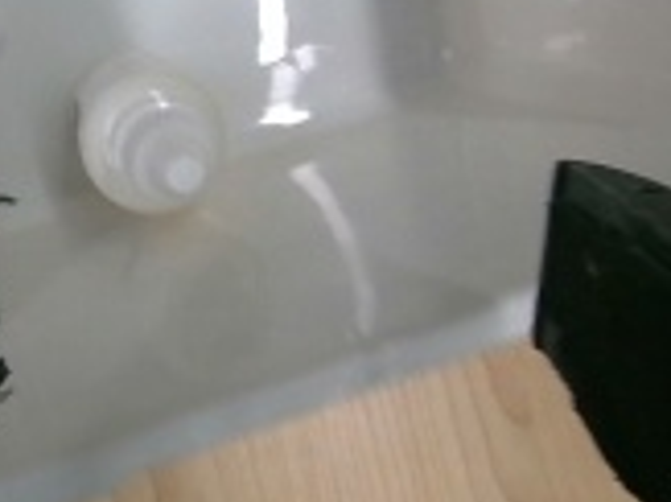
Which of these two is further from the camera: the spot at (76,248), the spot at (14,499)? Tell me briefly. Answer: It's the spot at (76,248).
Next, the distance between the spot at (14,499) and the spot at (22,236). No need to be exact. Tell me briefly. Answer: It comes to 0.12 m.
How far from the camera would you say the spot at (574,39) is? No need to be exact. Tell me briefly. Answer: Maybe 0.20 m.
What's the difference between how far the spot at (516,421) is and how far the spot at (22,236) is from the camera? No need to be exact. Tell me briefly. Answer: 0.06 m.
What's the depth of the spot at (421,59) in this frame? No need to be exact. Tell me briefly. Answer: It's roughly 0.25 m from the lens.
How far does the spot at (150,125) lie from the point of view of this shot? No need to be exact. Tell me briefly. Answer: About 0.23 m from the camera.
